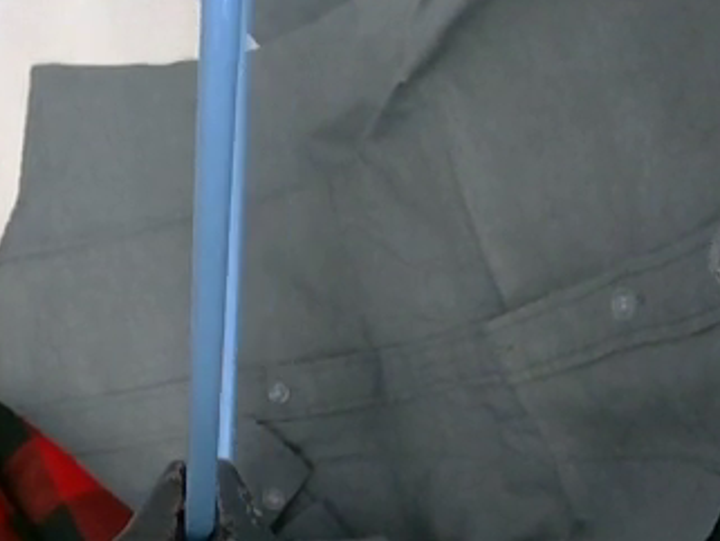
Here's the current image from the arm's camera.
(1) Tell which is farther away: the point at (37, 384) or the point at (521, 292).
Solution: the point at (37, 384)
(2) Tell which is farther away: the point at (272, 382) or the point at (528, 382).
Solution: the point at (272, 382)
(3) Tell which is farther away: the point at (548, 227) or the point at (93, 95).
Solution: the point at (93, 95)
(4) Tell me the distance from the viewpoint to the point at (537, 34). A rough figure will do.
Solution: 33 cm
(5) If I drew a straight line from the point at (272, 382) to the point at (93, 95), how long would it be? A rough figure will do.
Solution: 20 cm
